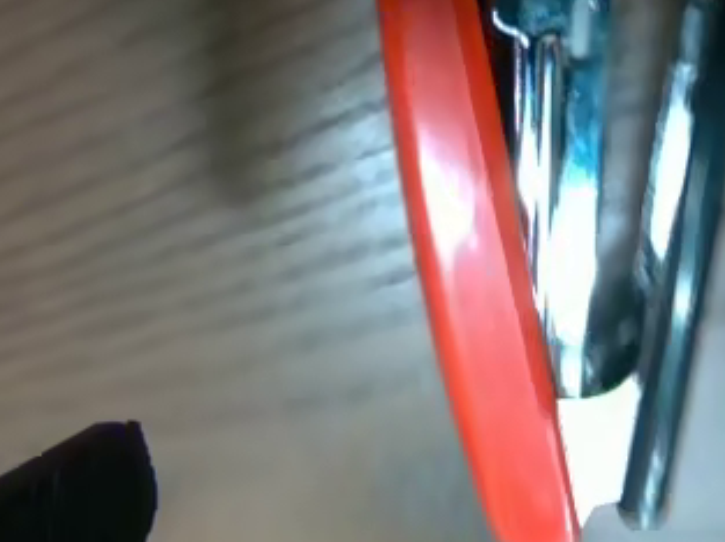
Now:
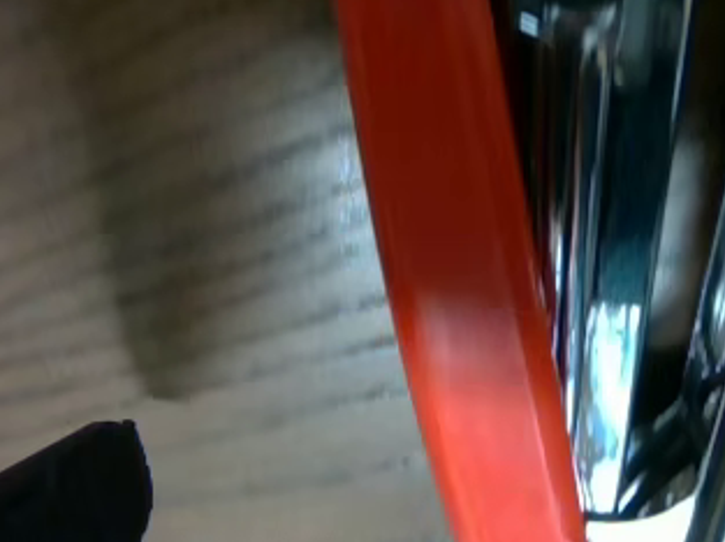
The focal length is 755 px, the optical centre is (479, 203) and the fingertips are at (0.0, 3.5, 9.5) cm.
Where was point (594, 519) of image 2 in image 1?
[562, 398]
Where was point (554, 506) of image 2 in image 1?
[533, 395]
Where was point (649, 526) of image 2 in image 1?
[605, 399]
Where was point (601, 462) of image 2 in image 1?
[566, 351]
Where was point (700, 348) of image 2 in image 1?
[642, 269]
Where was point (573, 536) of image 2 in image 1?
[547, 415]
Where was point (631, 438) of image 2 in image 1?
[590, 330]
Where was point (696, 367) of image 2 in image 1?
[639, 284]
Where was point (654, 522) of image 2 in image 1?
[609, 396]
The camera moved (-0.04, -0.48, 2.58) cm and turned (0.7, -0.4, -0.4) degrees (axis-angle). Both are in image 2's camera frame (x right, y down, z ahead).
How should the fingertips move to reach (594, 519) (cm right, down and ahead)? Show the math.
Same point in image 1: (562, 398)
Lens distortion: small
With the camera's turn undone = (562, 398) rotated by (-0.7, 0.4, 0.4) degrees = (566, 409)
Disparity in y = 409 − 519 = -110 px
Pixels from centre = 409 − 203 = 206 px
Depth = (focal length × move down − pixels from centre × move ahead) ÷ disparity = (755 × (-0.48) − 206 × 2.58) ÷ (-110) = (-362.4 − 531.48) ÷ (-110) = -893.88 ÷ (-110) = 8.1 cm
Right of the camera = (x − centre x) × depth ÷ focal length = (594 − 479) × 8.1 ÷ 755 = 1.2 cm
Down from the camera = (y − centre y) × depth ÷ focal length = (519 − 203) × 8.1 ÷ 755 = 3.4 cm
From the fingertips = (right, down, depth) − fingertips = (1.2, 3.4, 8.1) − (0.0, 3.5, 9.5) = (1.2, -0.1, -1.4) cm
Is that point where the fingertips would close? yes
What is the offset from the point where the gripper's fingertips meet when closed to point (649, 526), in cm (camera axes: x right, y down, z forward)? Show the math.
Same point in image 1: (605, 399)
Lens distortion: small
With the camera's turn undone = (605, 399) rotated by (-0.7, 0.4, 0.4) degrees = (609, 410)
Disparity in y = 410 − 526 = -116 px
Pixels from centre = 410 − 203 = 207 px
Depth = (focal length × move down − pixels from centre × move ahead) ÷ disparity = (755 × (-0.48) − 207 × 2.58) ÷ (-116) = (-362.4 − 534.06) ÷ (-116) = -896.46 ÷ (-116) = 7.7 cm
Right of the camera = (x − centre x) × depth ÷ focal length = (649 − 479) × 7.7 ÷ 755 = 1.7 cm
Down from the camera = (y − centre y) × depth ÷ focal length = (526 − 203) × 7.7 ÷ 755 = 3.3 cm
From the fingertips = (right, down, depth) − fingertips = (1.7, 3.3, 7.7) − (0.0, 3.5, 9.5) = (1.7, -0.2, -1.8) cm
Is that point where the fingertips would close? yes
